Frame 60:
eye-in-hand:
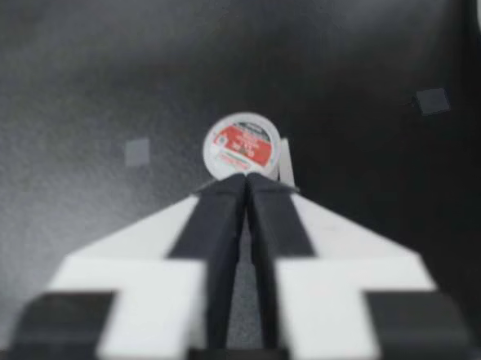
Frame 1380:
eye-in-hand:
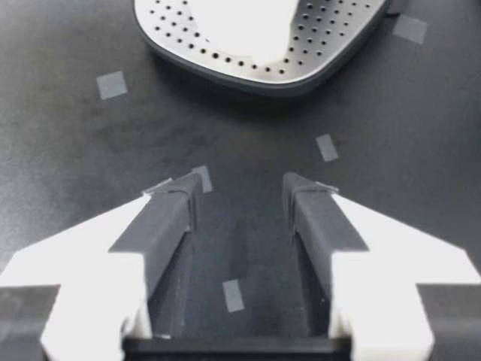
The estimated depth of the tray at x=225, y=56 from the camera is 32 centimeters.
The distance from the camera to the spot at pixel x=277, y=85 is 32 centimeters.
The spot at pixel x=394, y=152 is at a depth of 33 centimeters.
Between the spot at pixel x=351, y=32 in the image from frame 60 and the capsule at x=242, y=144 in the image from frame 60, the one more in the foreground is the capsule at x=242, y=144 in the image from frame 60.
